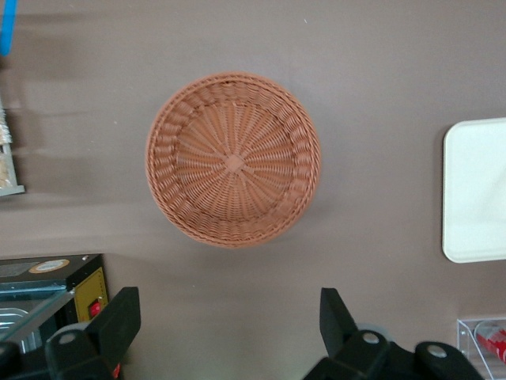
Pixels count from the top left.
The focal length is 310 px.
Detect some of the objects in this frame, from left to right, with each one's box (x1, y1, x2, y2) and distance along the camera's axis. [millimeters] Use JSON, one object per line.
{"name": "black and yellow box", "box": [0, 254, 108, 352], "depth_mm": 480}
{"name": "white rack", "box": [0, 101, 25, 196], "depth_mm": 559}
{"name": "round wicker basket", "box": [146, 72, 320, 248], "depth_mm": 554}
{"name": "white plastic tray", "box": [443, 118, 506, 263], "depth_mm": 574}

